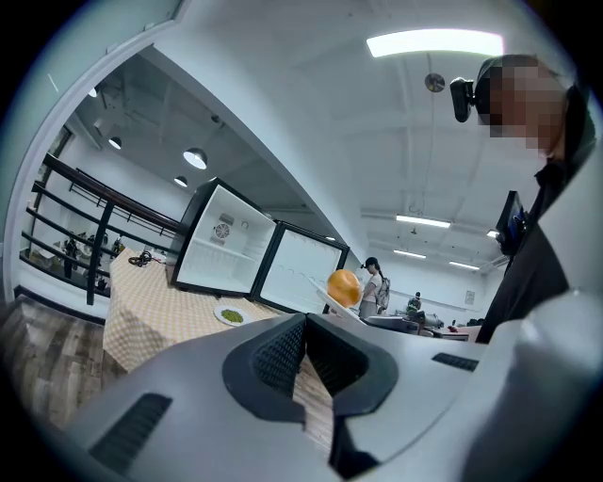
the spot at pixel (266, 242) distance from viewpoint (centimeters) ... 78.7
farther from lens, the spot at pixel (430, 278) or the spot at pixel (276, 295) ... spot at pixel (430, 278)
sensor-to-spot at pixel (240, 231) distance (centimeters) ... 85.2
